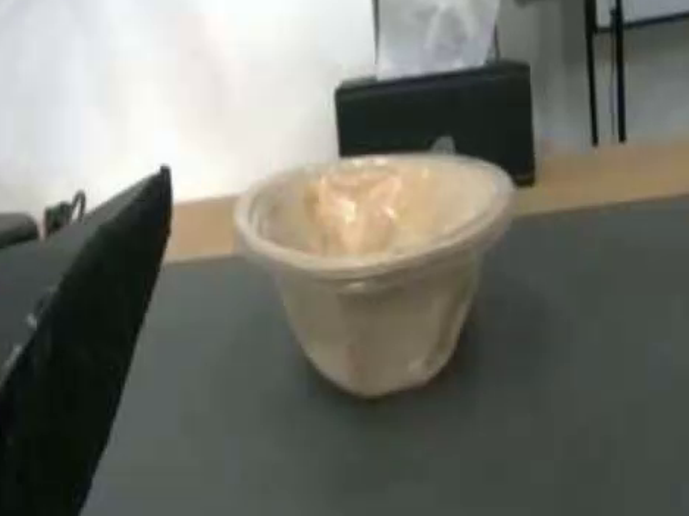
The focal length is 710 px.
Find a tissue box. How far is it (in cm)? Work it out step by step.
Pixel: (464, 112)
Edges: (338, 132), (532, 122)
Apparent size = sqrt((532 - 338)**2 + (132 - 122)**2) = 194 px
Physical size ~ 19.8 cm
Distance = focal length * physical size / apparent size = 710 * 19.8 / 194 = 72.5 cm
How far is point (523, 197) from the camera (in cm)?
69.5
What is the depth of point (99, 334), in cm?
10.5
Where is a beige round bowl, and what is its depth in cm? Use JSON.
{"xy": [353, 303], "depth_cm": 32.2}
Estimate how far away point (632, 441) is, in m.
0.305
